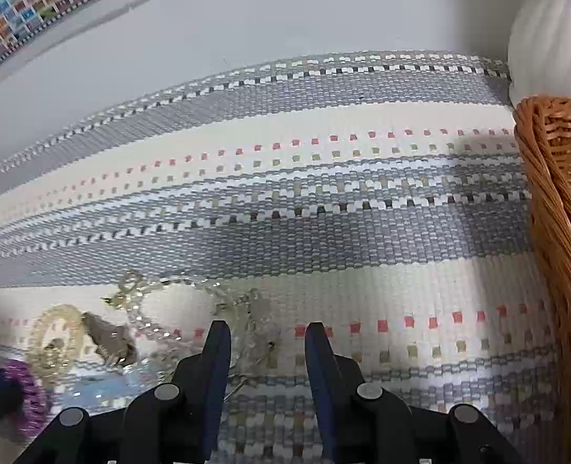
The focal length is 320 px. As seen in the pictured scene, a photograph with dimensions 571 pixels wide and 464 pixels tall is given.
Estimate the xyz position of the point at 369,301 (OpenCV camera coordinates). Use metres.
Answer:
(0.040, 0.033, 0.148)

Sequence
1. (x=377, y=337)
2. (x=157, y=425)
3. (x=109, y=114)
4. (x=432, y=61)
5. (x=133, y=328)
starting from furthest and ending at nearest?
1. (x=109, y=114)
2. (x=432, y=61)
3. (x=133, y=328)
4. (x=377, y=337)
5. (x=157, y=425)

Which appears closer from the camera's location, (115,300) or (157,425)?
(157,425)

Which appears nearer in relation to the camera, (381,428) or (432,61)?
(381,428)

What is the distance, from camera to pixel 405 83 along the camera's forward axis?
0.217m

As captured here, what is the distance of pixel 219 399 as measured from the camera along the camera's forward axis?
0.084 metres

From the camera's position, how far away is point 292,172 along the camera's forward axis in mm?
198

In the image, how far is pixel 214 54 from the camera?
243mm

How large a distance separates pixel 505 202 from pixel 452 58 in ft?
0.471

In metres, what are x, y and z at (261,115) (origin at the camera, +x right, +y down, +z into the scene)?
(-0.017, -0.085, 0.226)

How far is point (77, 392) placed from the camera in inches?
5.72

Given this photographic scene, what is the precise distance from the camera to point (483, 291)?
0.137 m

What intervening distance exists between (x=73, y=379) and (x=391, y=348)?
181 millimetres

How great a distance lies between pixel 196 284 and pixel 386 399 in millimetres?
125

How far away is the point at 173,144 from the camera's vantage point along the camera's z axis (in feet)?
0.757

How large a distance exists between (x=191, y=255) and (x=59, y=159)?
21.1 centimetres

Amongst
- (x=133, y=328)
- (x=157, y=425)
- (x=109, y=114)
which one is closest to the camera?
(x=157, y=425)

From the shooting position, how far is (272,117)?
0.223m

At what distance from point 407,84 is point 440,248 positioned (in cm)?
13.7

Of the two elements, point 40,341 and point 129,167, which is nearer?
point 40,341

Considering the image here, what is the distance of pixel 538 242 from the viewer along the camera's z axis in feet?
0.421

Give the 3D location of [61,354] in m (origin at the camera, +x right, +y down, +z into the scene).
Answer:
(-0.144, 0.078, 0.160)

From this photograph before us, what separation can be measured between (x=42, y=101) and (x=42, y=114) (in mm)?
20
